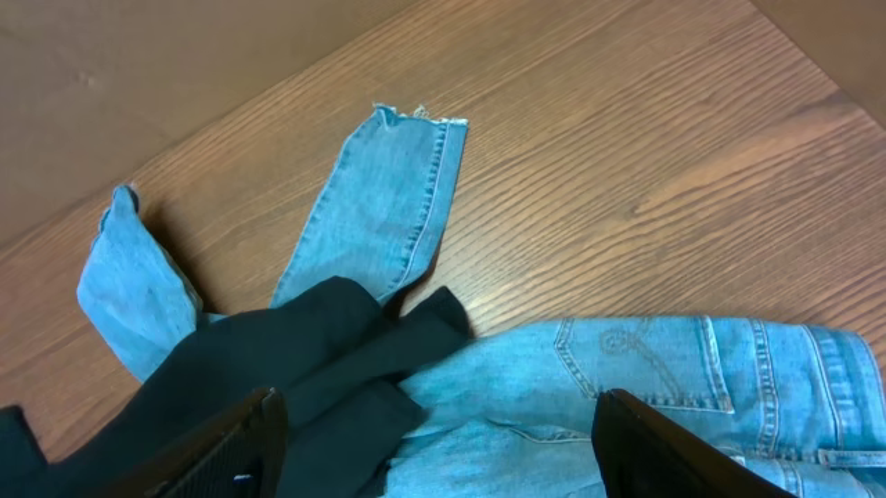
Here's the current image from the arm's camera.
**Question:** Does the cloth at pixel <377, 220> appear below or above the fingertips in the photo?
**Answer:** The cloth at pixel <377, 220> appears above the fingertips in the photo.

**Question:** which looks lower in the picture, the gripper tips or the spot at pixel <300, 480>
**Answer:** In the picture, the spot at pixel <300, 480> appears lower than the gripper tips.

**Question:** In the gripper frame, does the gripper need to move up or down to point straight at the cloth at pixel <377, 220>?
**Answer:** To aim directly at the cloth at pixel <377, 220>, the end effector must shift, in its own frame, down.

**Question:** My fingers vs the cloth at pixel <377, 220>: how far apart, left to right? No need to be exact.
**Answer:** The side-to-side move that centers the gripper on the cloth at pixel <377, 220> is 72 millimeters to the left.

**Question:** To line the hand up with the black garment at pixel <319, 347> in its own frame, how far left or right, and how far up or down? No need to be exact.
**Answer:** The alignment correction needed for the black garment at pixel <319, 347> in the end effector's frame is 111 millimeters to the left and 183 millimeters down.

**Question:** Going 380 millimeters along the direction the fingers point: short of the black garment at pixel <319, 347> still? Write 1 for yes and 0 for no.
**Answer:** 0

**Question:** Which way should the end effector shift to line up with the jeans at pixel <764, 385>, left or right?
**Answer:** To reach the jeans at pixel <764, 385>, the hand has to go right.

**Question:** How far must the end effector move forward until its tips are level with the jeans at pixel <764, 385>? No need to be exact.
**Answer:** Looking down the gripper's axis, the fingertips are behind the jeans at pixel <764, 385> by 230 millimeters.

